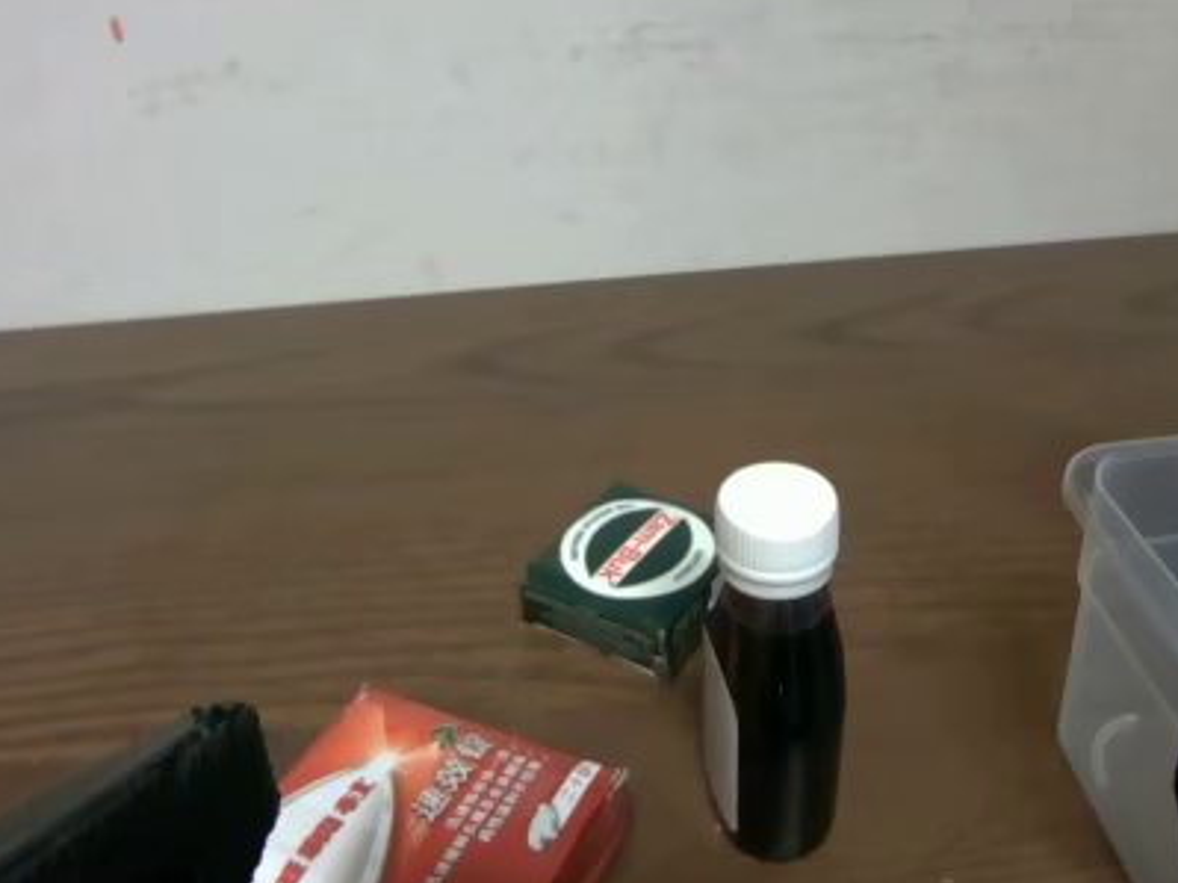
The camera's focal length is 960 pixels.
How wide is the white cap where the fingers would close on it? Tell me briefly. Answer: The estimated width of the white cap is 0.03 m.
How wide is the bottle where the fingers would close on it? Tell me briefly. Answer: The estimated width of the bottle is 0.04 m.
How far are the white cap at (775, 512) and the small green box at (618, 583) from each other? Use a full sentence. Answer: A string stretched from the white cap at (775, 512) to the small green box at (618, 583) would measure 0.12 m.
